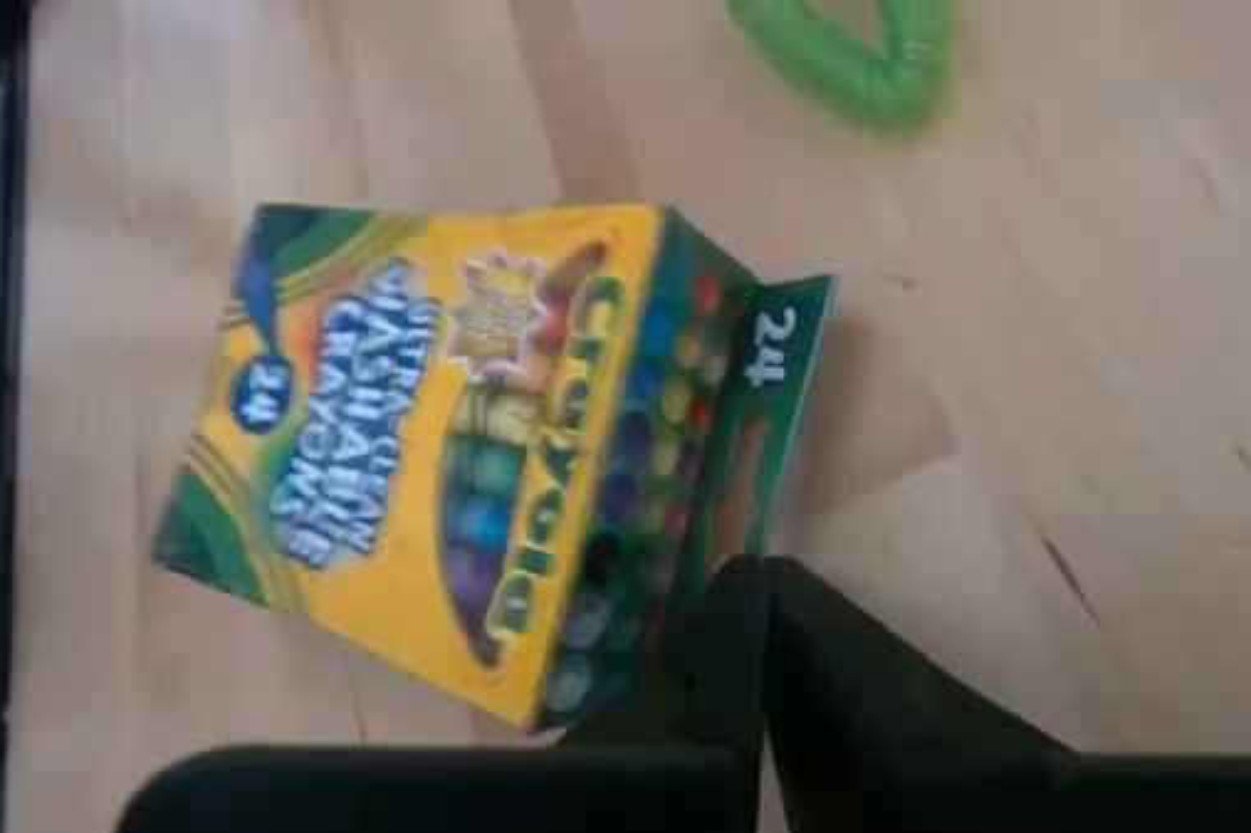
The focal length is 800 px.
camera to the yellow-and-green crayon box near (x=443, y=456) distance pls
0.115 m.
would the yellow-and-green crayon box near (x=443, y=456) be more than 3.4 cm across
Yes.
